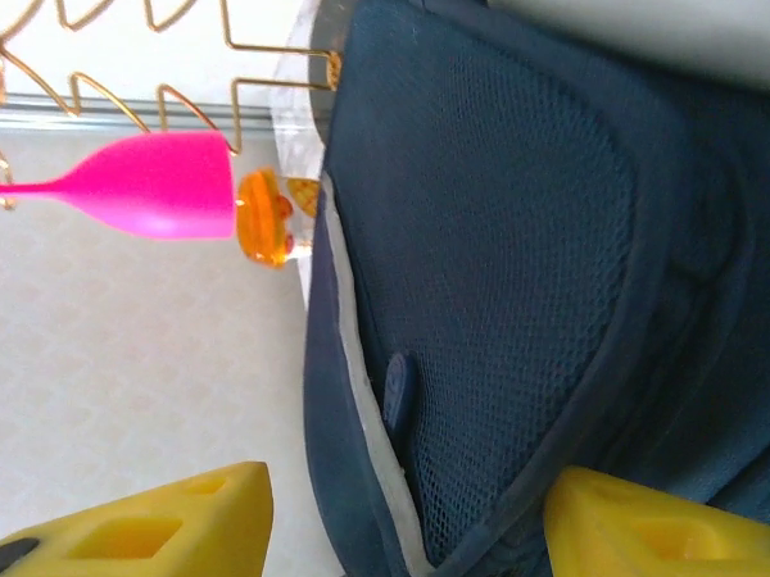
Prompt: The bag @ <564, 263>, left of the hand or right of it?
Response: Right.

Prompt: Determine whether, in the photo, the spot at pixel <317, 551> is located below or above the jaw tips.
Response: Below.

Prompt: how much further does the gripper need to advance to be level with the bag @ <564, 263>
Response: Approximately 10 mm.

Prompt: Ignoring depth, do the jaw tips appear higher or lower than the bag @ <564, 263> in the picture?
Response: Lower.

